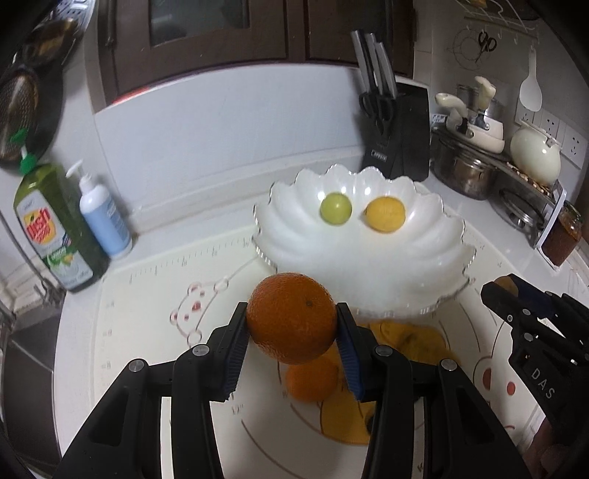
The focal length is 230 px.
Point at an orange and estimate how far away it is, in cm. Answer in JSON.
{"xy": [291, 311], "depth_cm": 9.6}
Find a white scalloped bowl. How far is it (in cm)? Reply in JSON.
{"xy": [399, 275], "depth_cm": 27.3}
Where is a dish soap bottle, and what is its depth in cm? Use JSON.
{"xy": [99, 210], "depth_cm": 25.4}
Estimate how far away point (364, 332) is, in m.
0.088
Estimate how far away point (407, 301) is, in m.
0.237
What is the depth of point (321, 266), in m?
0.291
